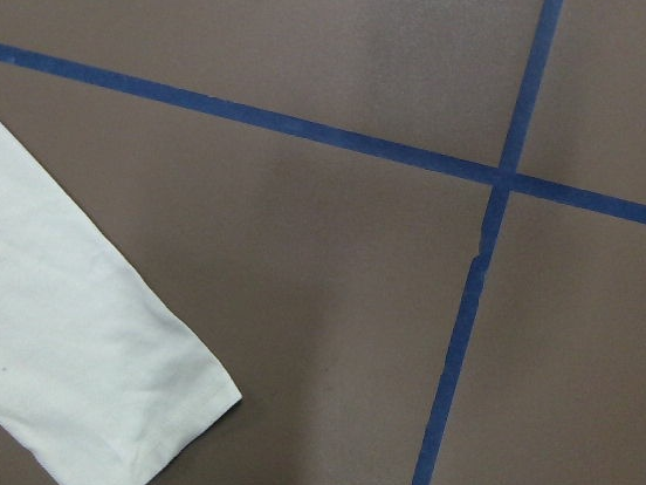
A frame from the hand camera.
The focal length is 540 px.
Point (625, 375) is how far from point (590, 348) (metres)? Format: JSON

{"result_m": 0.025}

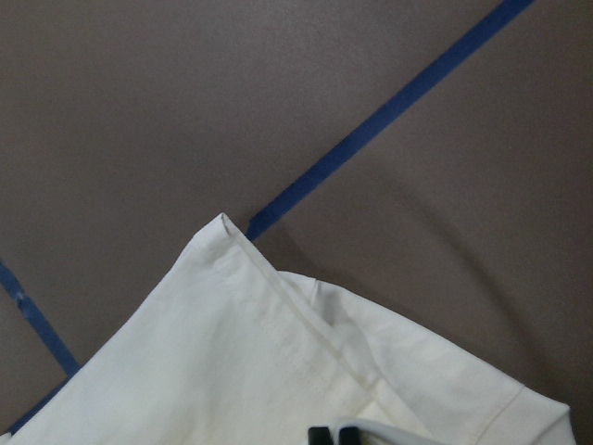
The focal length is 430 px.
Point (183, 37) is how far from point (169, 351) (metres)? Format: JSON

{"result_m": 0.174}

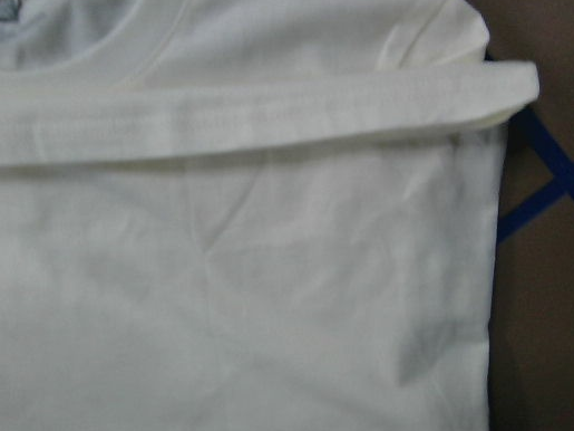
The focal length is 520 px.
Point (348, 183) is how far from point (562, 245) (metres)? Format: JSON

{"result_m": 0.110}

